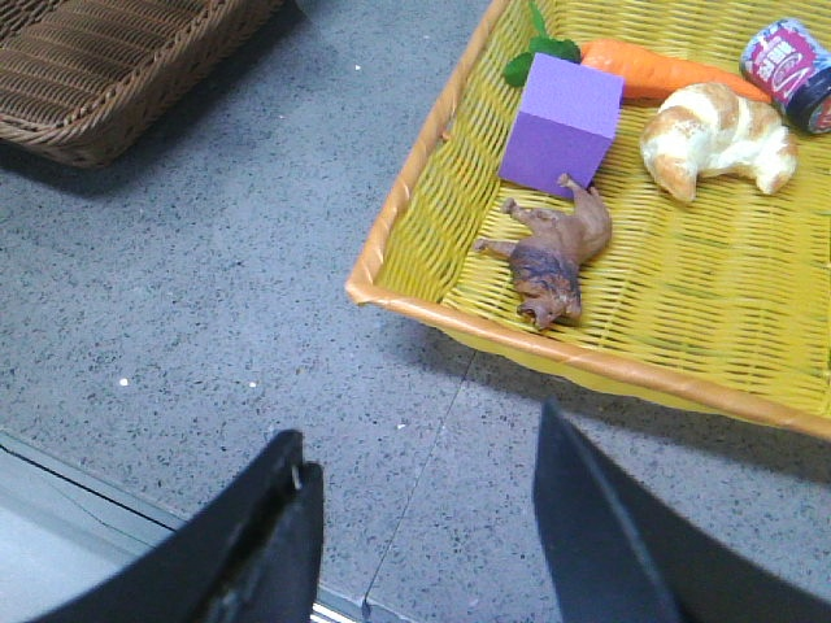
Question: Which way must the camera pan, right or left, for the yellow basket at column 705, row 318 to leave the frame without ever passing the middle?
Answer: Left

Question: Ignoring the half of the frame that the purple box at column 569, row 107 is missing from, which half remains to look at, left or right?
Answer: Right

